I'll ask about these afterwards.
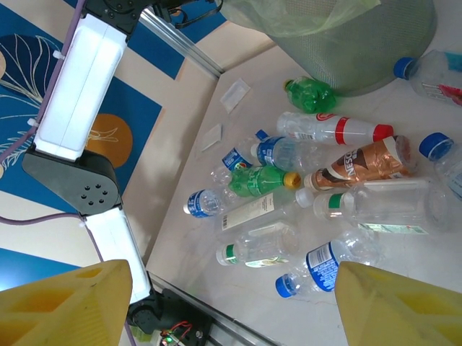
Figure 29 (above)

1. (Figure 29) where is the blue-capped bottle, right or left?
right
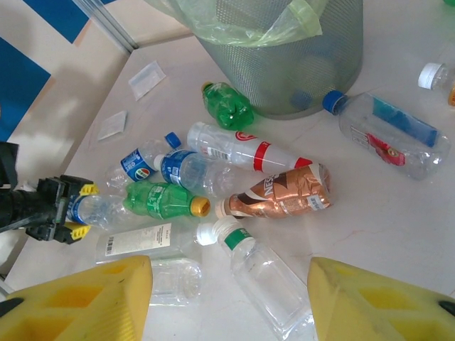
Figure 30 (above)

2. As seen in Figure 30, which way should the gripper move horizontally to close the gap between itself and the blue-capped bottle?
right
